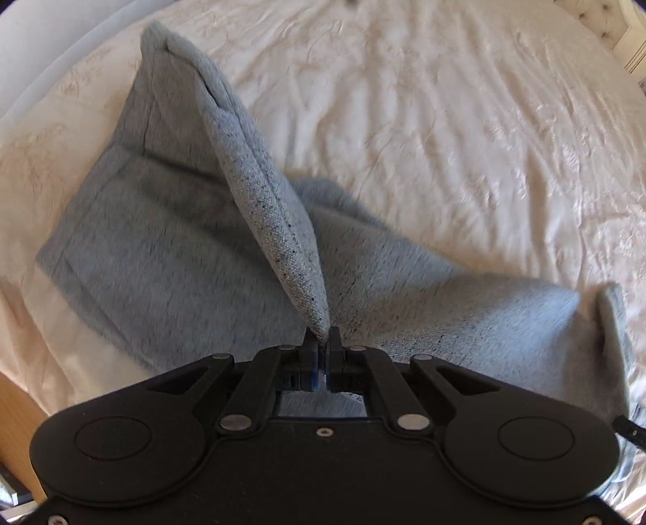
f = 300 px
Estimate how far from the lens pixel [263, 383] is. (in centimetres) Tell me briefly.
Pixel [263, 383] lies at roughly 7.7 centimetres from the camera.

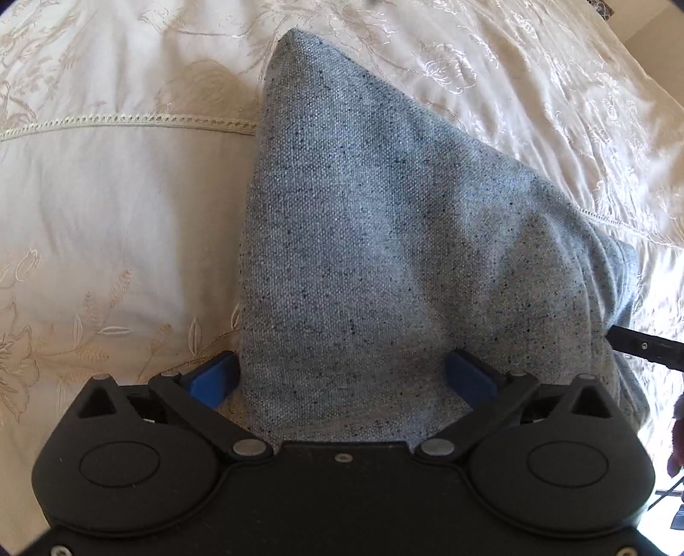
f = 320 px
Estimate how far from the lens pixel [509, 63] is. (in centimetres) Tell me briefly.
Pixel [509, 63] lies at roughly 23.3 centimetres from the camera.

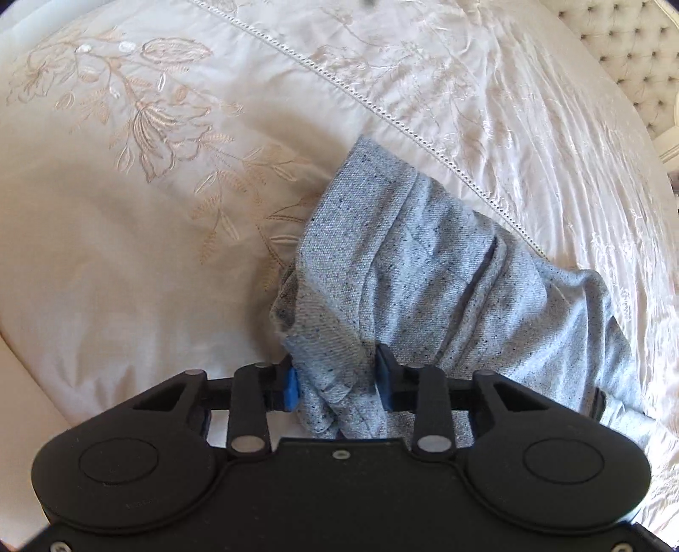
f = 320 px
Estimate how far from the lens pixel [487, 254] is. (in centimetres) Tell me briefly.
Pixel [487, 254] lies at roughly 19.3 centimetres from the camera.

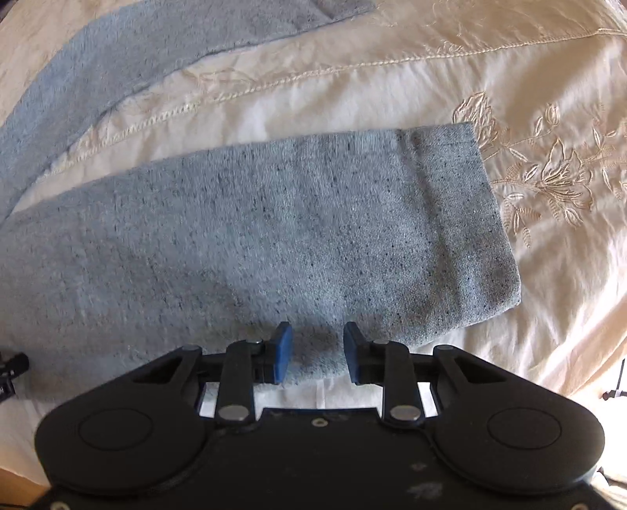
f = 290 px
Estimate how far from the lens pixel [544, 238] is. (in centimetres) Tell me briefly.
Pixel [544, 238] lies at roughly 17.6 centimetres from the camera.

